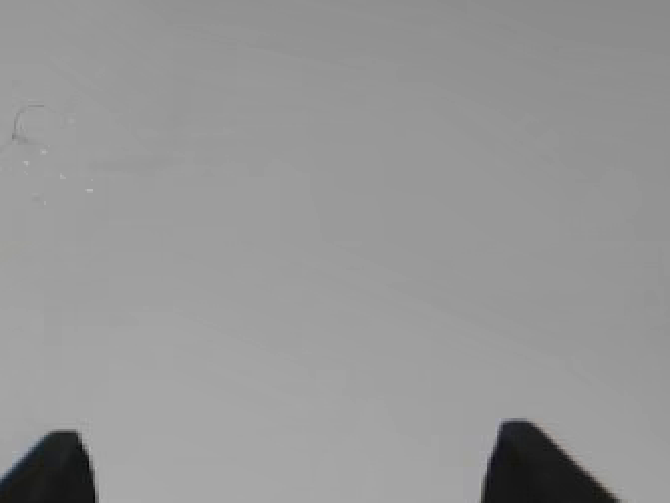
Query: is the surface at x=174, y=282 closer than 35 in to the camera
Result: Yes.
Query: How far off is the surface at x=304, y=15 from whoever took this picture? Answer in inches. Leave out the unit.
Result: 20.4
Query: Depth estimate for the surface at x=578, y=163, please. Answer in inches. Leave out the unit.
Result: 18.1
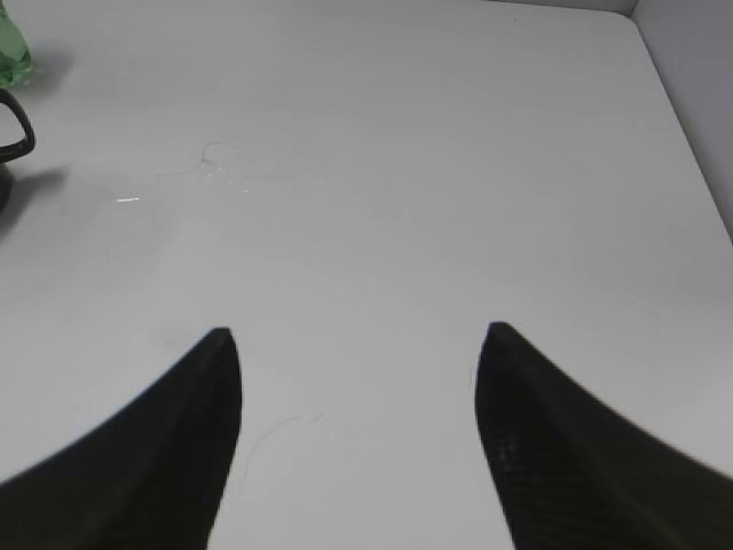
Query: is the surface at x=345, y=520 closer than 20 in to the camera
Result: Yes.
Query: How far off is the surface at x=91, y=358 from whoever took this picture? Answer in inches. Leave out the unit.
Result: 13.3
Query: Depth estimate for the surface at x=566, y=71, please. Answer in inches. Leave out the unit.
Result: 21.6
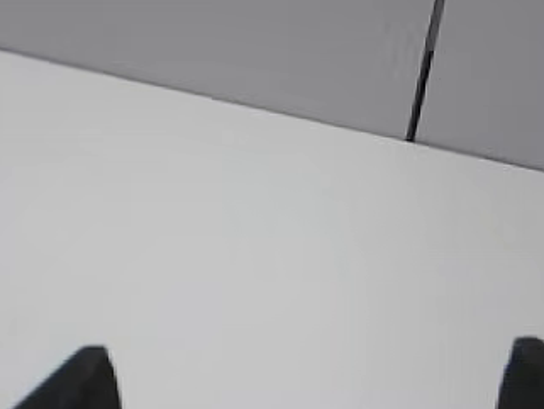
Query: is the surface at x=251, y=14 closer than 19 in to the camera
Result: Yes.
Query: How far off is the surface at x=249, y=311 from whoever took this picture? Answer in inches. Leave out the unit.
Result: 13.1
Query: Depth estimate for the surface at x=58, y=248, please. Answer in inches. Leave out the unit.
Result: 13.8
